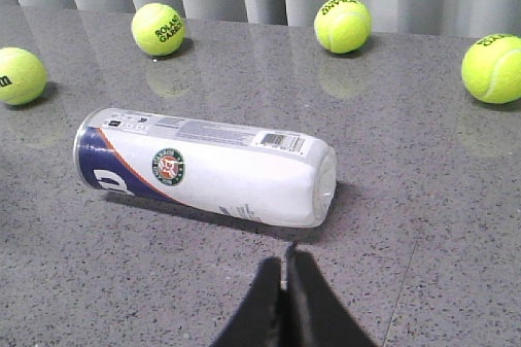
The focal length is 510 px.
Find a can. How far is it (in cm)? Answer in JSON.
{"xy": [262, 175], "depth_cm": 36.3}
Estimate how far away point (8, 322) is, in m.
0.356
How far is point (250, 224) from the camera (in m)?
0.408
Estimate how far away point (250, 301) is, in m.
0.092
